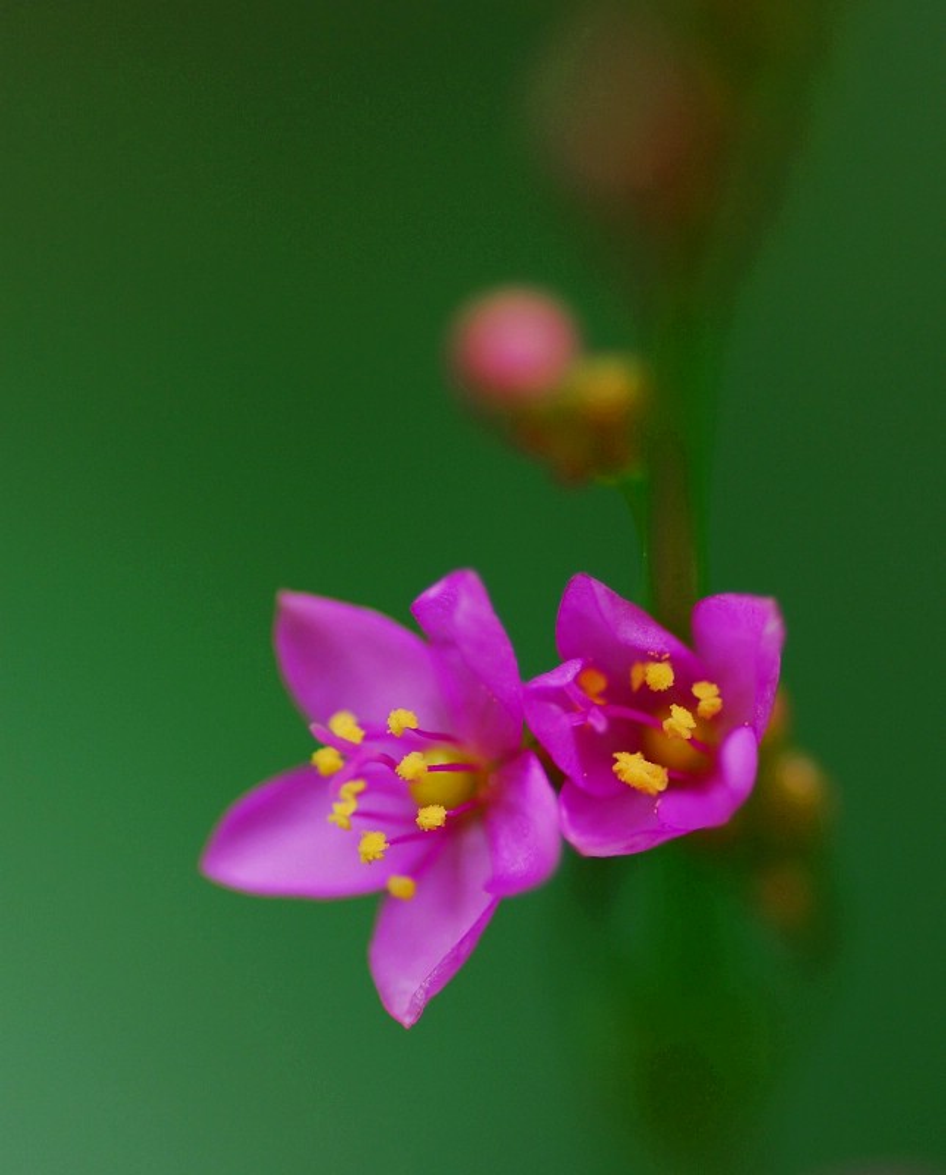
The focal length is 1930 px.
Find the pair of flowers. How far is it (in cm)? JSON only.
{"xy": [472, 761], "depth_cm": 5.5}
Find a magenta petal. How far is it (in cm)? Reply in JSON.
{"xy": [297, 843], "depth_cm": 5.6}
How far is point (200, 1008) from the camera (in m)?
0.072
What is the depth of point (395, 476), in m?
0.074
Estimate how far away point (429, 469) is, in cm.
7.3
